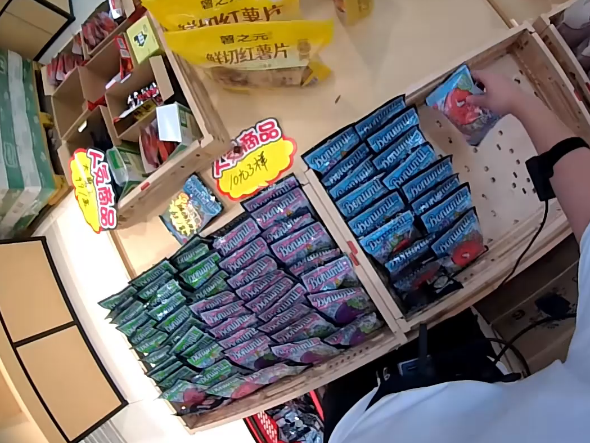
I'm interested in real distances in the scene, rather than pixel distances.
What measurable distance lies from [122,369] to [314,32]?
1845mm

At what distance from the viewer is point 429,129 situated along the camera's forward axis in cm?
68.0

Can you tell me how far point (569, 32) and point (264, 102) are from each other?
2.452ft

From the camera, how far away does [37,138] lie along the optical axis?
4.696ft

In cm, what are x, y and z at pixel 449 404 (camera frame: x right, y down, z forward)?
(17.8, 22.5, 34.3)

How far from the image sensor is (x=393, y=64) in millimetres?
704

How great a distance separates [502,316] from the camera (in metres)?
0.74

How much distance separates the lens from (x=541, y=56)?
530 mm

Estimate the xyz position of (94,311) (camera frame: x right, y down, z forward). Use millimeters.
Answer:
(-1098, 501, 1607)

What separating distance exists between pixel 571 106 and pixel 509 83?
0.26 metres

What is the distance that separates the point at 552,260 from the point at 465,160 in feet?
1.22

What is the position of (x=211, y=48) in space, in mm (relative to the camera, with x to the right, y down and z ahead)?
(-165, -324, 585)

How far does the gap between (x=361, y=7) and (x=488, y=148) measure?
1.408 feet

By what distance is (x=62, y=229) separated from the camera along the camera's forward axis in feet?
5.34

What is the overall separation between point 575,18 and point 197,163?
3.022ft

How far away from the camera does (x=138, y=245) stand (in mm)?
838

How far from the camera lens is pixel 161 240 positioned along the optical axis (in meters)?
0.82

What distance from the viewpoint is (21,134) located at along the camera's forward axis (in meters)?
1.30
